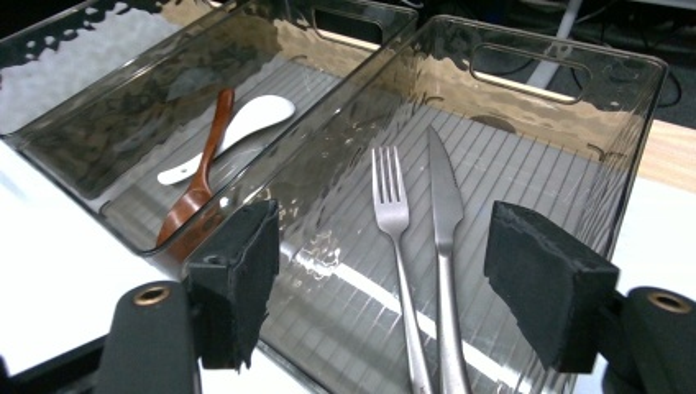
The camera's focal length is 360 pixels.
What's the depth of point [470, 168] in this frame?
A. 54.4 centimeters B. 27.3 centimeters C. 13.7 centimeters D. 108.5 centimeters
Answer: B
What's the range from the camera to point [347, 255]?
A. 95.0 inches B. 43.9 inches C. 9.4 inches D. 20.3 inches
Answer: C
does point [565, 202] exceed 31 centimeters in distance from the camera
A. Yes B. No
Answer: B
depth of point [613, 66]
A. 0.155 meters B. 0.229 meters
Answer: B
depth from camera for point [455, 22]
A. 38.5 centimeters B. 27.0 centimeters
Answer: B
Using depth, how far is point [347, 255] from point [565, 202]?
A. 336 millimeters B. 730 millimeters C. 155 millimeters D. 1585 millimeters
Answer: C
